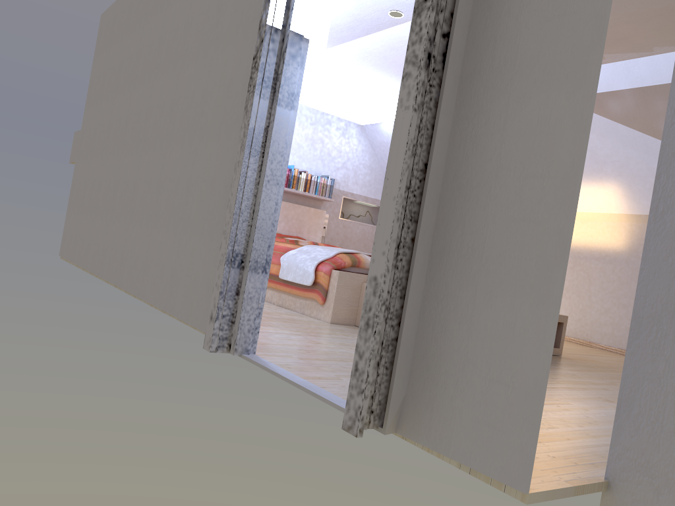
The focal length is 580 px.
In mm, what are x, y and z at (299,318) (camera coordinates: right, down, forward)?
(-254, 439, 3912)

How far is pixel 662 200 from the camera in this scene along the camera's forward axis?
1501 millimetres

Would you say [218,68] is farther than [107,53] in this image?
No

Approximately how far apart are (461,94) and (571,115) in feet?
1.22

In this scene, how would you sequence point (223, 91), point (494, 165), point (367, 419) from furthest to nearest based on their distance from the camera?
point (223, 91) → point (367, 419) → point (494, 165)

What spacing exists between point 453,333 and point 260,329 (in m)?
1.73

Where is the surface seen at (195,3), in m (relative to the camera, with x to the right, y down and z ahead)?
(-0.86, -1.51, 3.54)

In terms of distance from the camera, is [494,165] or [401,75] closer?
[494,165]

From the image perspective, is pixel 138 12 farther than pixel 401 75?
No

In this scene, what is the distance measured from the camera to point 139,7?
15.1ft

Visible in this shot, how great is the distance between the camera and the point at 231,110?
2.89 meters

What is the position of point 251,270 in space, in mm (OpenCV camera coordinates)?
(-343, 70, 2328)

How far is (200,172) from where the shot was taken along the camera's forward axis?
309 cm

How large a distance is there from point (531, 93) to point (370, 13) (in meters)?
3.50

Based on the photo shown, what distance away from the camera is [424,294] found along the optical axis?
1.64m

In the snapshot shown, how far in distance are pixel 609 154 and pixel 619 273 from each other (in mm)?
1147

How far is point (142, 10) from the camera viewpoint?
4.51m

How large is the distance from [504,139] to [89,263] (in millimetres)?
4052

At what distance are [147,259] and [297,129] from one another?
3918mm

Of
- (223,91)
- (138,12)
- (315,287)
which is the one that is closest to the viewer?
(223,91)

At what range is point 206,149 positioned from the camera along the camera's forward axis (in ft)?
10.1

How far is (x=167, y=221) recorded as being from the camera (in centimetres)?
339

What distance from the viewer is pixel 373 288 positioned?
1.55 m
